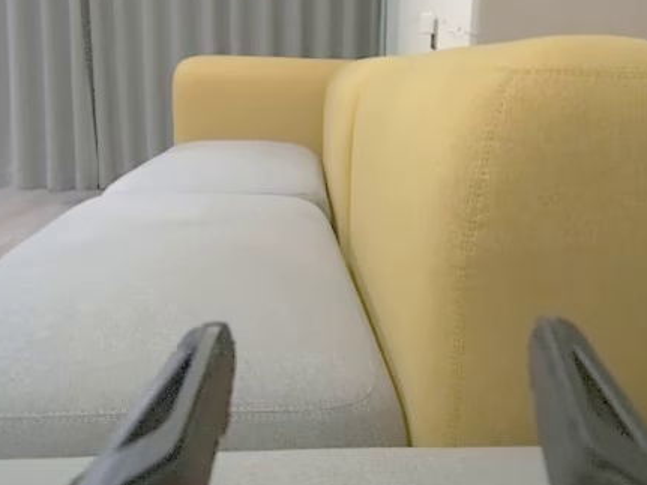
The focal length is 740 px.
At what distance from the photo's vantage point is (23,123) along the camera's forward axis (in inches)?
154.95

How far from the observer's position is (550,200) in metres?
0.612

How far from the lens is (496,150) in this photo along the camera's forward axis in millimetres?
623

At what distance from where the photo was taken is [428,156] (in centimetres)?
74.5

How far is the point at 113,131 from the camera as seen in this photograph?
13.035 ft

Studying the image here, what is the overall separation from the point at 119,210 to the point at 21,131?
2.786 metres

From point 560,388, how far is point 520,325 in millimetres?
564

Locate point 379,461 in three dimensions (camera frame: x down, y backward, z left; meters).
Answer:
(0.157, -0.522, -0.040)

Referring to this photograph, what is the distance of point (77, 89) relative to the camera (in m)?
3.912

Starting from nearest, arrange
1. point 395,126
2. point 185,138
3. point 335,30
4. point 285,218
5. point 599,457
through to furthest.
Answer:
point 599,457
point 395,126
point 285,218
point 185,138
point 335,30

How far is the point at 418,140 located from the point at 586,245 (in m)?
0.258

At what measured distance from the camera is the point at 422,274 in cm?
72.0

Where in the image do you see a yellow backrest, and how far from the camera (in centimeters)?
(565, 233), 61.6 centimeters

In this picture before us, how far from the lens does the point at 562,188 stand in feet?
2.001

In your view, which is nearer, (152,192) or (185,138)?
(152,192)

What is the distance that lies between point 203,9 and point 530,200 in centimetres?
352.8

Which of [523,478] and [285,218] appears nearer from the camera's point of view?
[523,478]

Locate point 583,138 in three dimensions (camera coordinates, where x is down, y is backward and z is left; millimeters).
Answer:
(-85, -604, -214)
